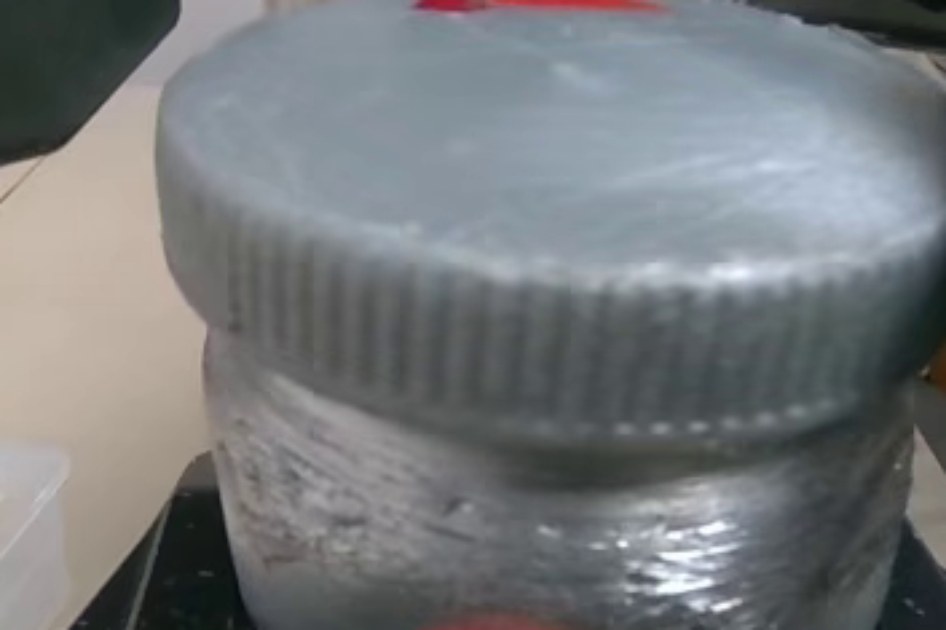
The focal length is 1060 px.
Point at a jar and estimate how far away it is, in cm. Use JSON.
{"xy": [633, 478], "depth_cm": 5.3}
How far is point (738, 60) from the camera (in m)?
0.07
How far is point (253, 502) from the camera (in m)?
0.06
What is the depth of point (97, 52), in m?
0.08
